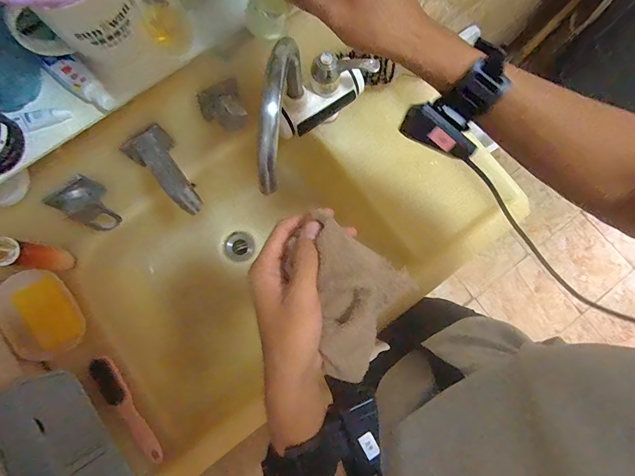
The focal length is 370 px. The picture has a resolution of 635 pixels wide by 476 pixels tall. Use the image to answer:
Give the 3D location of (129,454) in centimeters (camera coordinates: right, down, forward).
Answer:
(-27.3, 31.4, 53.1)

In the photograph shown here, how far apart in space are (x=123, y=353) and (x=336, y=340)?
473 millimetres

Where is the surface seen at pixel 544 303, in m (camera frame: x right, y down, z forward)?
(0.870, 0.252, 1.401)

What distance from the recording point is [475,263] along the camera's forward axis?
1.418m

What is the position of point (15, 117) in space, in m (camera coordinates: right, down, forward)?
(-0.298, -0.119, 0.361)

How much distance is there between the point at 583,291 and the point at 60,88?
1.689 meters

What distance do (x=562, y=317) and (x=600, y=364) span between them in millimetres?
1347

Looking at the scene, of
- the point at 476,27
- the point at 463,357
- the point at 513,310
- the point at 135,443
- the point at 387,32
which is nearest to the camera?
the point at 387,32

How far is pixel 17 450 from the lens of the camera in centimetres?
41.5

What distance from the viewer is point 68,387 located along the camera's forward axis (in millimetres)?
502

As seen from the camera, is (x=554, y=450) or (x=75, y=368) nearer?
(x=554, y=450)

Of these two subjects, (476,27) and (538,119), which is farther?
(476,27)

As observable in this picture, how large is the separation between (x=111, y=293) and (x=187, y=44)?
45.4 cm

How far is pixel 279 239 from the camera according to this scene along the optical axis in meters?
0.310

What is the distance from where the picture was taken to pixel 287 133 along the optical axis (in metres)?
0.595

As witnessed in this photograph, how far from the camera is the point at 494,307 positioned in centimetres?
138.4

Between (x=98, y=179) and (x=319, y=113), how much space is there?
1.332 feet

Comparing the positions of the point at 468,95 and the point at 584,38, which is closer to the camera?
the point at 468,95

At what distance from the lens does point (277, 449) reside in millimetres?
287

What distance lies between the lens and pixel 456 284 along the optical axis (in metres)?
1.372

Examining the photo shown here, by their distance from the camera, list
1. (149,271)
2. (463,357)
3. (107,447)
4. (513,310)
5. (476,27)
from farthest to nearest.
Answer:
(513,310)
(476,27)
(149,271)
(107,447)
(463,357)

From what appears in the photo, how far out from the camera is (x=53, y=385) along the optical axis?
48.0 centimetres

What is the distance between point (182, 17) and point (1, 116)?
196mm
